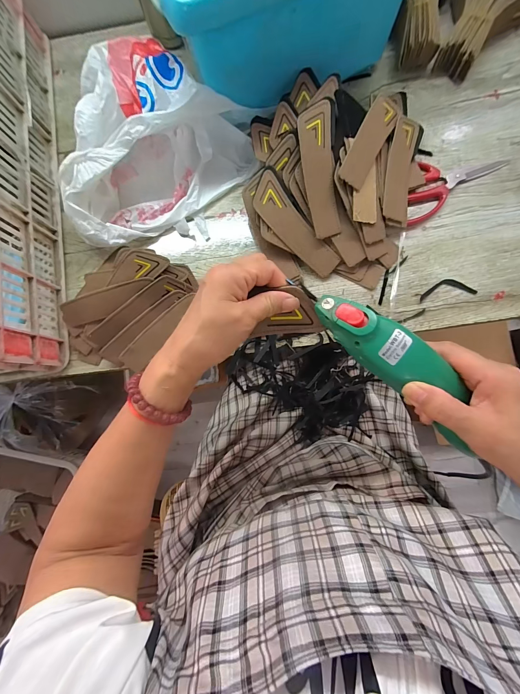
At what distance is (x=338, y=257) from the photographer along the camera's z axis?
40.3 centimetres

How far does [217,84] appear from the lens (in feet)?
1.290

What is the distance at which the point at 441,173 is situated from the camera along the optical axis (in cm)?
42.7

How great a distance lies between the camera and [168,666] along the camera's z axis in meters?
0.164

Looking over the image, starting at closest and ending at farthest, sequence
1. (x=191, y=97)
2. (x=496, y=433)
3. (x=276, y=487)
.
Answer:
1. (x=496, y=433)
2. (x=276, y=487)
3. (x=191, y=97)

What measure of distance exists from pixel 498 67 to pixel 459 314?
1.316 ft

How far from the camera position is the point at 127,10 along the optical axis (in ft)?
1.808

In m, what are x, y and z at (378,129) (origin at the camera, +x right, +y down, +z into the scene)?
(0.158, -0.289, 0.383)

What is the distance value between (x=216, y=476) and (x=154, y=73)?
1.705 feet

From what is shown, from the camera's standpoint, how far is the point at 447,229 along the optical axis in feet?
1.365

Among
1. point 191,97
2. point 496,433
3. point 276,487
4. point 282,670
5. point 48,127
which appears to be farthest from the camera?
point 48,127

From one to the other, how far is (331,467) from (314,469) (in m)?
0.020

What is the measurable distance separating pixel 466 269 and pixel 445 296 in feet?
0.168

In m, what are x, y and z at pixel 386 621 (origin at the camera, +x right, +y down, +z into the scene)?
(0.064, 0.139, 0.146)

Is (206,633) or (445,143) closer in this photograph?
(206,633)

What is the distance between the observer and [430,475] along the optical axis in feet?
1.231

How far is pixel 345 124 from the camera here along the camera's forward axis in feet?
1.205

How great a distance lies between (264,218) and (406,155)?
22.1cm

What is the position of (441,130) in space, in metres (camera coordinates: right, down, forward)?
(0.278, -0.332, 0.440)

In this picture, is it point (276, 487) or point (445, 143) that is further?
point (445, 143)

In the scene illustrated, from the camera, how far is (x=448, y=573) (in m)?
0.194

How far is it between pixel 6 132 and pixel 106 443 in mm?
468

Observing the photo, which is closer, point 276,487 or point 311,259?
point 276,487
